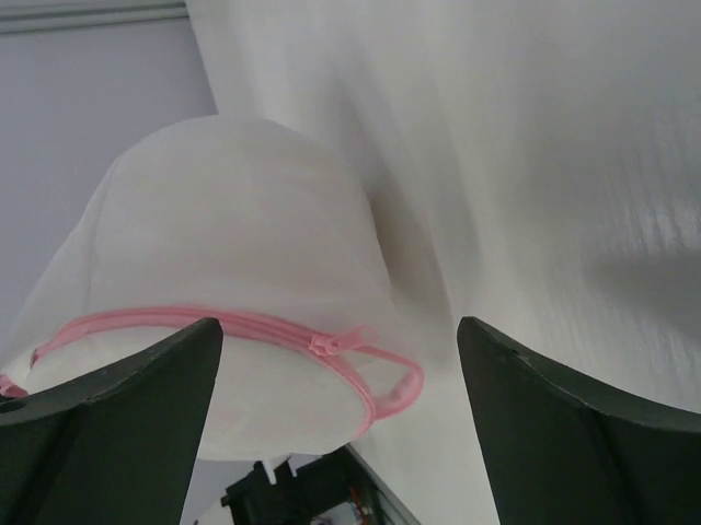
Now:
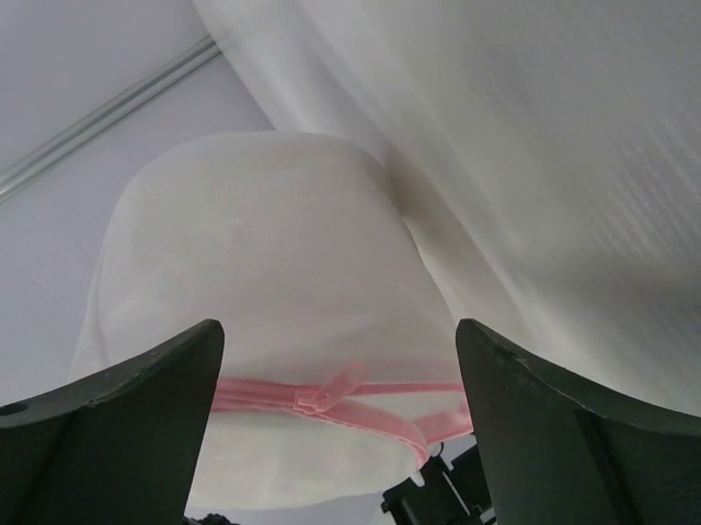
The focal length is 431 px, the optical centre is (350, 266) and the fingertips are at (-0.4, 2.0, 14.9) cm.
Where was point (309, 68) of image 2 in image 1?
[330, 90]
